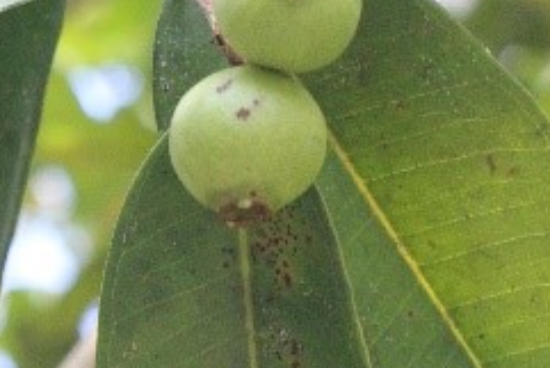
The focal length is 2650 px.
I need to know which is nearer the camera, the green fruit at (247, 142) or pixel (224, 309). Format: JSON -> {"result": "green fruit at (247, 142)"}
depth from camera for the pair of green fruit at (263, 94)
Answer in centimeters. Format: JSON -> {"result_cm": 35.7}
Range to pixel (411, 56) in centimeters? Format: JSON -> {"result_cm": 42.1}
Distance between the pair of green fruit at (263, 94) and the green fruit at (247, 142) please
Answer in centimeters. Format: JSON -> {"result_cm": 0.9}
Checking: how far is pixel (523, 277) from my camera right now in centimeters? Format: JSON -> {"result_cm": 42.2}
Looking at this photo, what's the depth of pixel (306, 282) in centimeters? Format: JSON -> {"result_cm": 40.5}
